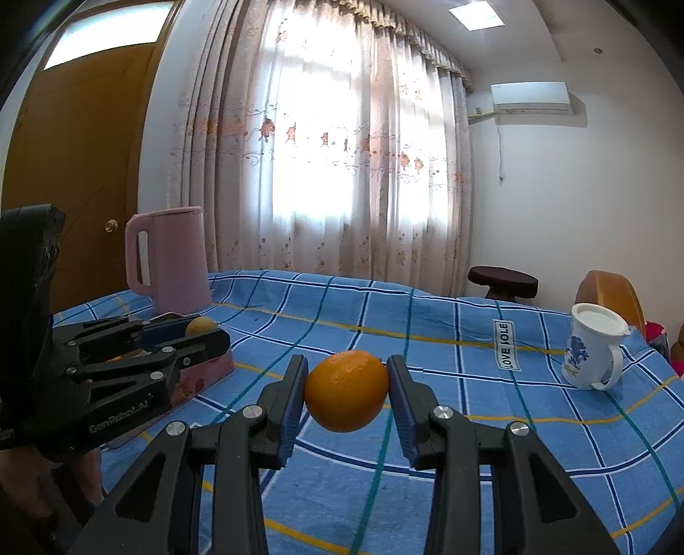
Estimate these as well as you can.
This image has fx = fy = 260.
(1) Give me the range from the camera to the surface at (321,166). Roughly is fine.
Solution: About 127 cm
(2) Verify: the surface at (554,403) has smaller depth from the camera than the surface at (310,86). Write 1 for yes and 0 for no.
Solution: 1
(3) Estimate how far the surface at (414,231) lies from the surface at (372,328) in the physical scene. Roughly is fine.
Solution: About 156 cm
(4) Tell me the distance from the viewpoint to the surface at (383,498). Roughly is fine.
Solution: About 14 cm
